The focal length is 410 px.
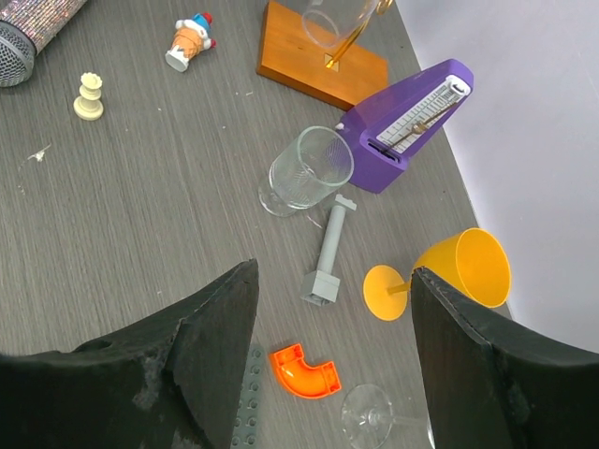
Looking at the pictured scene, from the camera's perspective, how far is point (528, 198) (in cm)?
62.2

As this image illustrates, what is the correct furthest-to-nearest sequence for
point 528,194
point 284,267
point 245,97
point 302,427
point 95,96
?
1. point 528,194
2. point 245,97
3. point 284,267
4. point 302,427
5. point 95,96

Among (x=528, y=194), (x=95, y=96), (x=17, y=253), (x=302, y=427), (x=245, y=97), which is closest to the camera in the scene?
(x=17, y=253)

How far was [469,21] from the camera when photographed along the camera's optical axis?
66.5 cm

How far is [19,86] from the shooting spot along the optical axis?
41.0cm

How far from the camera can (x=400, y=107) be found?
476mm

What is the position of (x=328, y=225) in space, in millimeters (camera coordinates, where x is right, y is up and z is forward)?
(38, -2, 506)

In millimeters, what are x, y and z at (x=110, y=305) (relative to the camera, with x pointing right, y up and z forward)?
(-171, -74, 387)

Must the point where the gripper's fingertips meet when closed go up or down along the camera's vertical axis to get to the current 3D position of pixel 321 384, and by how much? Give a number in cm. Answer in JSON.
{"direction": "down", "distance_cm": 15.8}

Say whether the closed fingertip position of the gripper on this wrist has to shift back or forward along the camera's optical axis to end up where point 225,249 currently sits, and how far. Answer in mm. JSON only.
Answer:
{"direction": "forward", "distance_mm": 305}

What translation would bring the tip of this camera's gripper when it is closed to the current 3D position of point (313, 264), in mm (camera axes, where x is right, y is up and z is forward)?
(6, -32, 352)

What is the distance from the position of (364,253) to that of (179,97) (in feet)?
0.98

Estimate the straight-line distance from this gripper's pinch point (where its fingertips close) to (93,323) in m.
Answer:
0.31

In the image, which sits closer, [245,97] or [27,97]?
[27,97]

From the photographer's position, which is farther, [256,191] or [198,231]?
[256,191]

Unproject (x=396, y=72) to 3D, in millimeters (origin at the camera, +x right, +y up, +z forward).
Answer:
(172, 270, 702)

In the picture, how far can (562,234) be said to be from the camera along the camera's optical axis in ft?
1.92

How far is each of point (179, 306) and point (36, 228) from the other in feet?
1.12

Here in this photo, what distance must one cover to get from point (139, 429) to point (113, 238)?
1.219ft

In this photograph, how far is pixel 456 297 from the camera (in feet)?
0.34

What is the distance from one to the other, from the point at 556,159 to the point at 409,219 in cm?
24.3

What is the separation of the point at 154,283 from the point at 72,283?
6.8 cm

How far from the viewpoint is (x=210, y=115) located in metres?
0.50

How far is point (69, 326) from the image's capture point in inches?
14.46

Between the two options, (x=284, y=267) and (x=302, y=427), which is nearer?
(x=302, y=427)

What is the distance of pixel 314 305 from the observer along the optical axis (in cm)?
48.3

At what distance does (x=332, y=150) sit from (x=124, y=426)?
1.271ft
